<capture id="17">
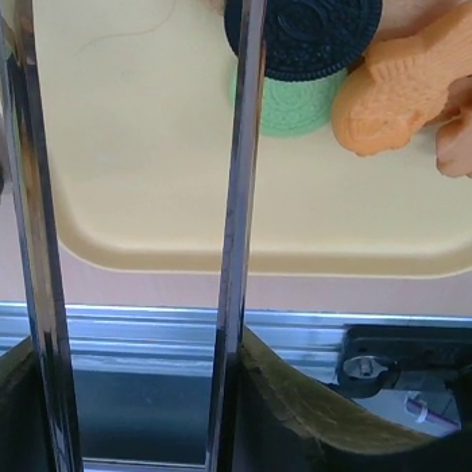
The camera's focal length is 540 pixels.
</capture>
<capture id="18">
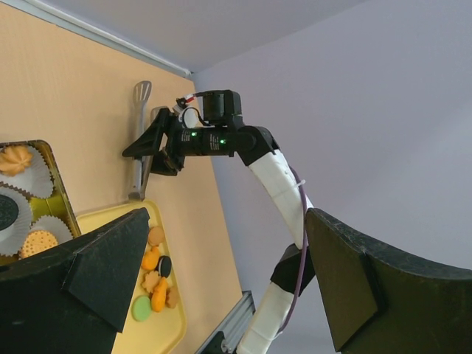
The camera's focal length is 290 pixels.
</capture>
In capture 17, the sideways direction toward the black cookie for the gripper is right.
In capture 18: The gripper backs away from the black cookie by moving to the right.
